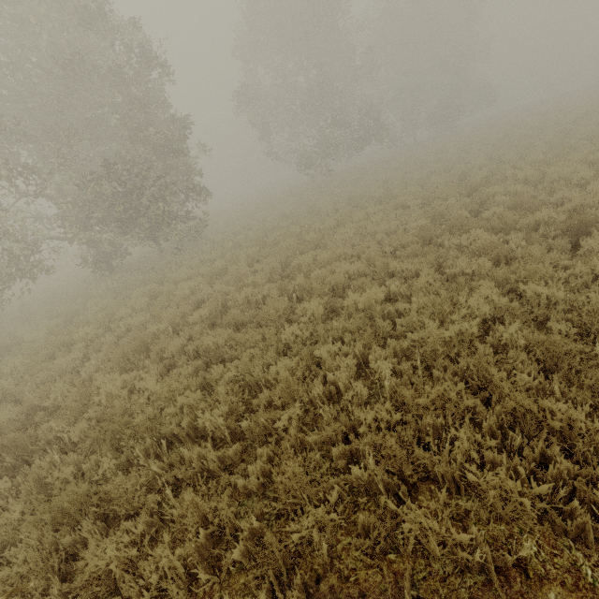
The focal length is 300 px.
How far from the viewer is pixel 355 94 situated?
28172 millimetres

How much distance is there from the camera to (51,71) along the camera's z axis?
40.7ft

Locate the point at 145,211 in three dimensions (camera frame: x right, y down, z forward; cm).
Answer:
(-747, -424, 1452)

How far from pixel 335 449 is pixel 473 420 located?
1753 millimetres

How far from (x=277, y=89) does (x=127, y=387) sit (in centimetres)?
3330

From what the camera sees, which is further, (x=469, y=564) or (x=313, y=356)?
(x=313, y=356)

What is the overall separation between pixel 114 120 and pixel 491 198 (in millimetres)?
16980

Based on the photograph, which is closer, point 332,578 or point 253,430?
point 332,578

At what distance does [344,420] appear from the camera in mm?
3883

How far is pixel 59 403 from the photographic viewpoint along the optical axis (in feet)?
19.4

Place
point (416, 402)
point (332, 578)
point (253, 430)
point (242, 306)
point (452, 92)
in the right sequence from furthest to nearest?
point (452, 92) → point (242, 306) → point (253, 430) → point (416, 402) → point (332, 578)

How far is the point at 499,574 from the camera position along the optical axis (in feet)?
8.13

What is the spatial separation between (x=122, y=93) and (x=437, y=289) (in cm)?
1745

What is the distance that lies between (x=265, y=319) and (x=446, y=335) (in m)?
3.99

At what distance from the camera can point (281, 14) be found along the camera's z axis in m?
25.6

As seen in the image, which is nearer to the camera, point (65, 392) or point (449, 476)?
point (449, 476)

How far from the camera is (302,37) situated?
79.8 ft

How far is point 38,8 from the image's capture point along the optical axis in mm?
12523

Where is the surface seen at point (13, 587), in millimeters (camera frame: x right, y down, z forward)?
(-3082, 3102, 3229)

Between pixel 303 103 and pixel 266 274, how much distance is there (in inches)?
877

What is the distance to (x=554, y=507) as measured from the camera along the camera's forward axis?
2.75 meters

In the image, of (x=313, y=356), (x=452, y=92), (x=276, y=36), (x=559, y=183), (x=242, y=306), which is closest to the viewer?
(x=313, y=356)
